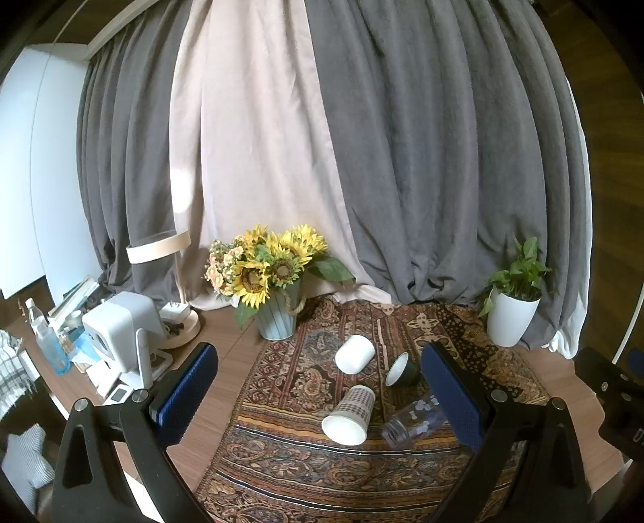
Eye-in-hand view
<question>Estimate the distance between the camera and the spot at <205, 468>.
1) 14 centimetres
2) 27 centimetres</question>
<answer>2</answer>
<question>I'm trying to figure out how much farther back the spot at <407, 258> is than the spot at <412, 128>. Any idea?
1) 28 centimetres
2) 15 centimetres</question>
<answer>2</answer>
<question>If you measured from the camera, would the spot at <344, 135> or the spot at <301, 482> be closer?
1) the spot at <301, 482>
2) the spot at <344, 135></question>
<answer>1</answer>
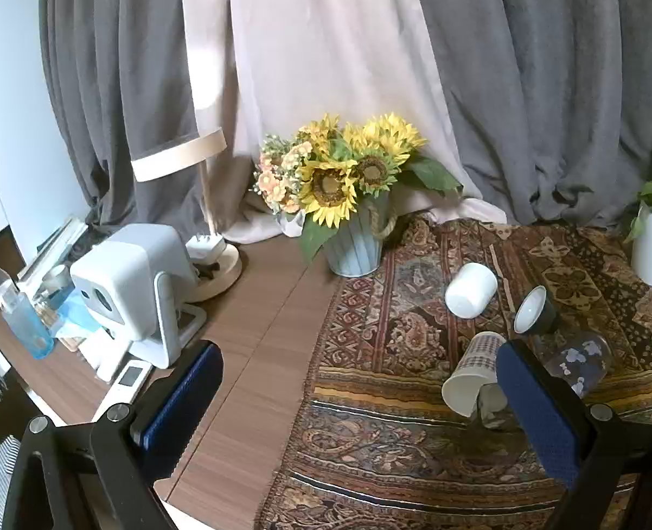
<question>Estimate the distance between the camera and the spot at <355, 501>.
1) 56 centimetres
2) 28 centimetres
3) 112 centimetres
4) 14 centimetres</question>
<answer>2</answer>
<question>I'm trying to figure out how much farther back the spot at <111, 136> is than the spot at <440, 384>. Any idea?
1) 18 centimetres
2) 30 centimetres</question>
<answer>2</answer>
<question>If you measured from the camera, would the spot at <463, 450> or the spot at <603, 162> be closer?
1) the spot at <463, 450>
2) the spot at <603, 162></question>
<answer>1</answer>
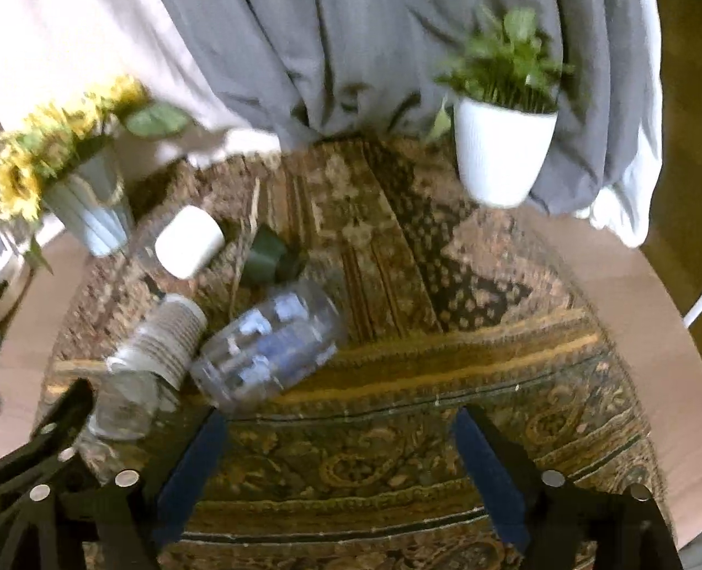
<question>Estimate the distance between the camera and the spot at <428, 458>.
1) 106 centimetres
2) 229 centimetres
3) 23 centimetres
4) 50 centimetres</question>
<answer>3</answer>
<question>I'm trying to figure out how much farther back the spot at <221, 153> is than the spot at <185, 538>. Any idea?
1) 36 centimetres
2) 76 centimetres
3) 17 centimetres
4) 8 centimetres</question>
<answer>1</answer>
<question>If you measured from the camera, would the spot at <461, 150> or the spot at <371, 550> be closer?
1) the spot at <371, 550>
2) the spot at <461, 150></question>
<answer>1</answer>
